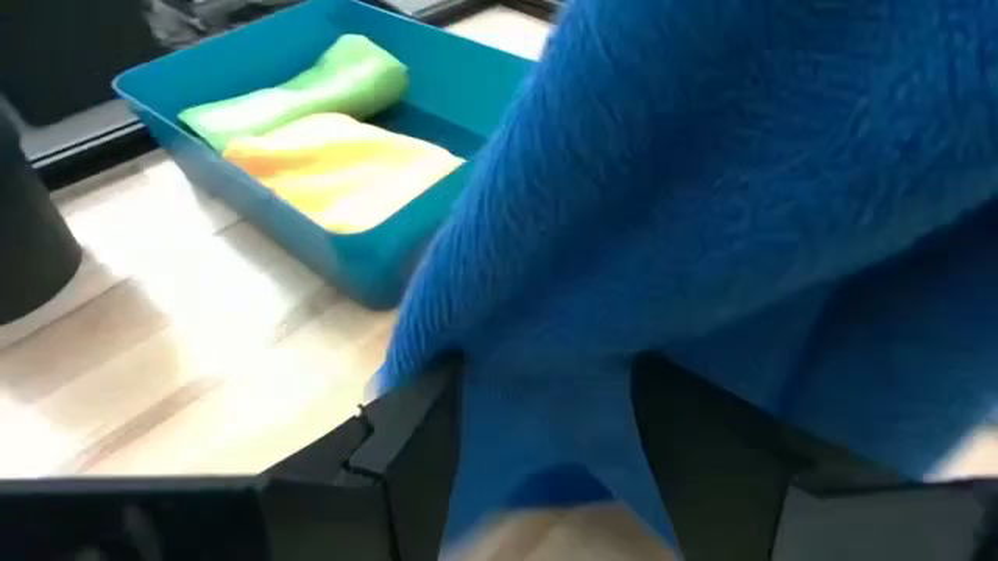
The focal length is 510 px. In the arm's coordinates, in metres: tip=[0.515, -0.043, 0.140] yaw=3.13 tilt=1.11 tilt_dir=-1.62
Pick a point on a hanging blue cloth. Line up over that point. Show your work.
Hanging blue cloth: at (749, 204)
Spot straight below the gripper: (549, 373)
Offset right in the image ≈ 0.023 m
Offset up in the image ≈ -0.003 m
Image right, in the arm's axes = (cos(yaw), sin(yaw)) = (cos(3.13), sin(3.13)) = (-1.000, 0.012)
Image up, in the arm's axes = (-sin(yaw), cos(yaw)) = (-0.012, -1.000)
Move = offset right × image right + offset up × image up = 0.023 × (-1.000, 0.012) + (-0.003) × (-0.012, -1.000) = (-0.023, 0.003) m
Target = tip + move = (0.515, -0.043) + (-0.023, 0.003) = (0.492, -0.040) m
Distance to move = √((-0.023)² + 0.003²) = 0.023 m
Already lined up (within 0.02 m)? 0.023 ≥ 0.02, so no
